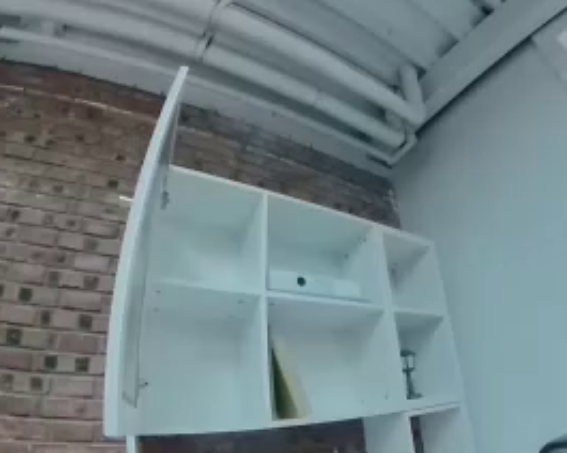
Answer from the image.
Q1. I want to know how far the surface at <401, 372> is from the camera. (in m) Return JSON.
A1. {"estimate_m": 0.883}

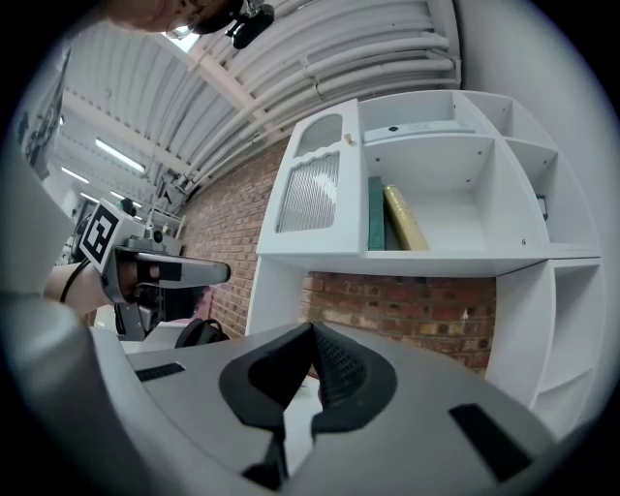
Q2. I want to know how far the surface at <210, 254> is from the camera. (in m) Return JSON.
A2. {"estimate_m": 1.353}

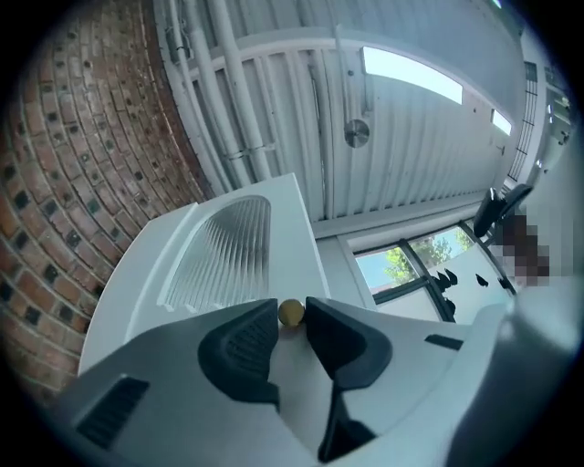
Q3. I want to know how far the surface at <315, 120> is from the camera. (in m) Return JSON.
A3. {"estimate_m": 1.079}

